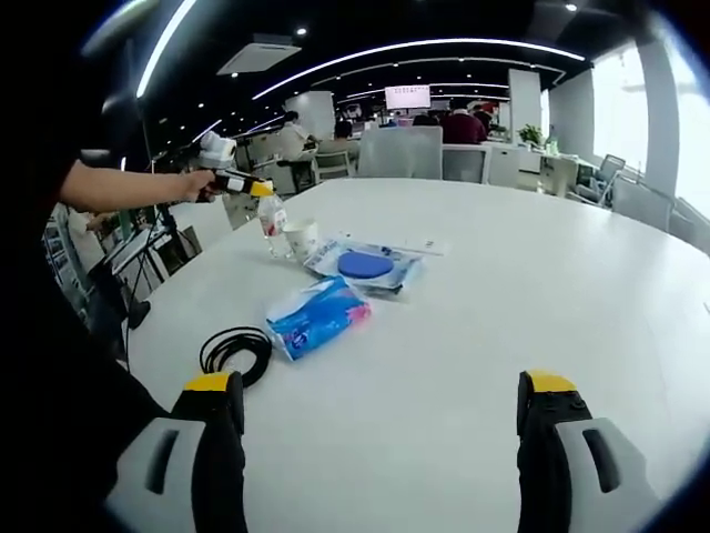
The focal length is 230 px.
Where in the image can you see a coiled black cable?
(234,348)

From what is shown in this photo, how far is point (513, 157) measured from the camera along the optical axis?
2464 mm

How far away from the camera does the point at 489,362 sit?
256 millimetres

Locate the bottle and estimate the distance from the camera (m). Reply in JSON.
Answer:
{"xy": [272, 228], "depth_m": 0.466}

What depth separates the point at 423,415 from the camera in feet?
0.71

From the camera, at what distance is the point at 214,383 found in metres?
0.08

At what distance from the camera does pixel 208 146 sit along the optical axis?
0.32 metres

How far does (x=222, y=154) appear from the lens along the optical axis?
0.34 meters

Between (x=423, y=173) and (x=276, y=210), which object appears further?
(x=423, y=173)

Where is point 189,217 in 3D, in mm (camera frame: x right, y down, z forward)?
(-1671, -500, 1593)

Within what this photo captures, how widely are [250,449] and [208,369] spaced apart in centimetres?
14.9

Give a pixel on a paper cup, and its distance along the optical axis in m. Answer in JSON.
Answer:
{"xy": [300, 239], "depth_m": 0.462}

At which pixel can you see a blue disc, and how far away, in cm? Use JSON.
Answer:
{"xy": [364, 267], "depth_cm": 43.5}

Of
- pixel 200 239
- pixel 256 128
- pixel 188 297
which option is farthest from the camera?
pixel 256 128

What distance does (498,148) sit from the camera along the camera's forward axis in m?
2.44

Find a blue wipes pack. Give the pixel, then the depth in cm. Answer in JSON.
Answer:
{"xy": [320, 317], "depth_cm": 32.1}

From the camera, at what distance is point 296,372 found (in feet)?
0.91

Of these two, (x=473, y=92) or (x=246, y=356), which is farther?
(x=473, y=92)

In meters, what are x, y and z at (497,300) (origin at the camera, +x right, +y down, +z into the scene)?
(0.200, 0.045, 0.343)

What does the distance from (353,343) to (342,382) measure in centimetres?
6.2

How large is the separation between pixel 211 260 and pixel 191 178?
0.33 meters

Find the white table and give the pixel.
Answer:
(577, 300)

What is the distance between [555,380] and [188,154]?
644.2 cm
